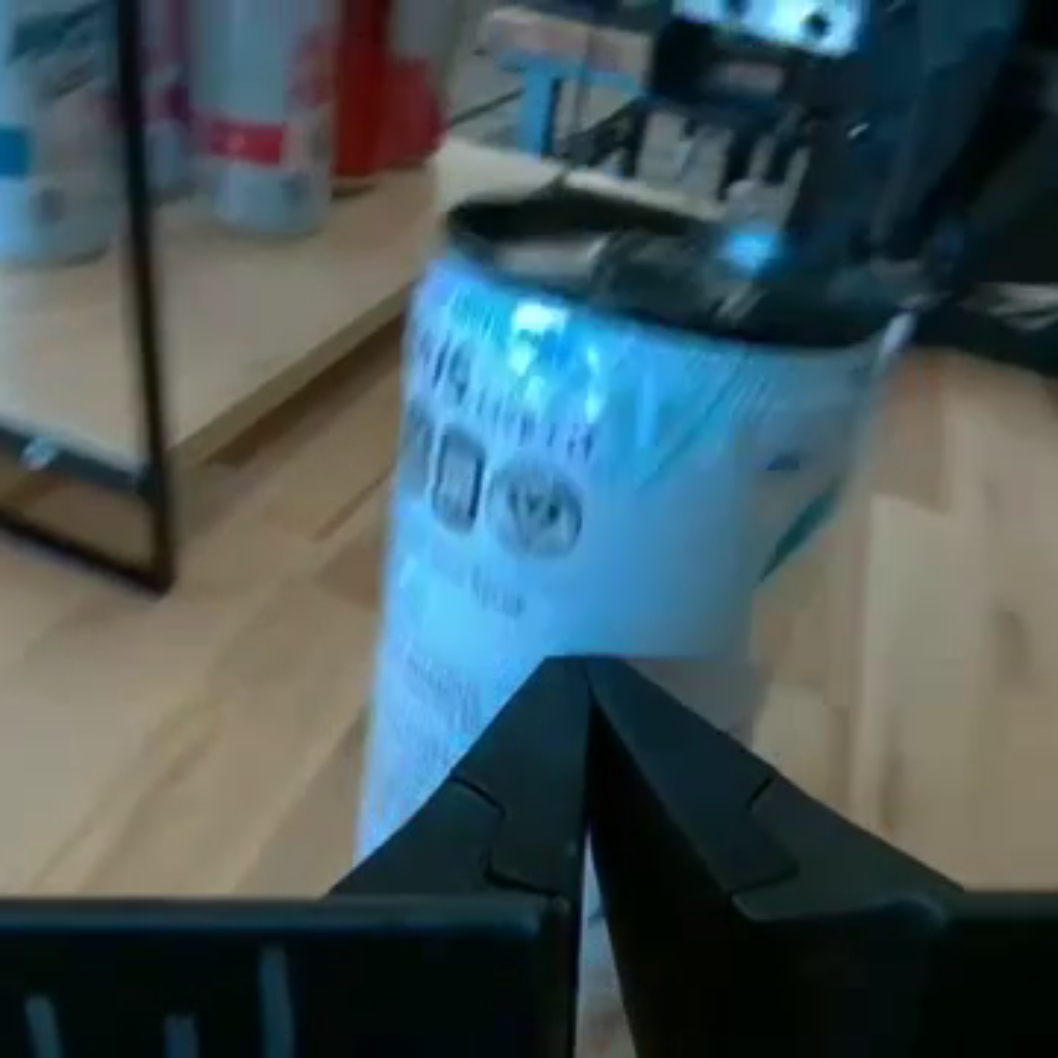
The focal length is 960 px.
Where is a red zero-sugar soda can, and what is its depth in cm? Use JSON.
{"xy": [254, 160], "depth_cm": 39.3}
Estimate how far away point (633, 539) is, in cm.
10.6
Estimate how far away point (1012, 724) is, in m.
0.295
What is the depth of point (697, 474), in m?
0.103
